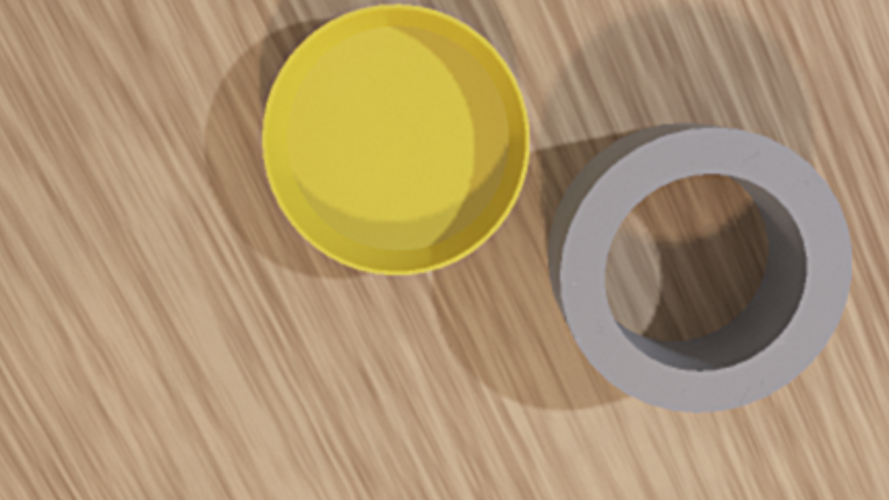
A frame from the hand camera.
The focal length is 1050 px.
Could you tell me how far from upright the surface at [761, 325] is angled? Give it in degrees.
around 0 degrees

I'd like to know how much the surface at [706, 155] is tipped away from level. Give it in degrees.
around 0 degrees

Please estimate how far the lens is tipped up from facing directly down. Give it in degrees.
around 9 degrees

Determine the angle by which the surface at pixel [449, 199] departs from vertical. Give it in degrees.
around 90 degrees

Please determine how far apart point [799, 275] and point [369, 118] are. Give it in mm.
around 180mm

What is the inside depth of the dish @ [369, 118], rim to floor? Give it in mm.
around 19mm

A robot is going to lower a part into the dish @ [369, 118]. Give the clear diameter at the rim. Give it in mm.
around 102mm

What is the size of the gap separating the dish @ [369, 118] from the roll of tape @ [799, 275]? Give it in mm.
around 20mm

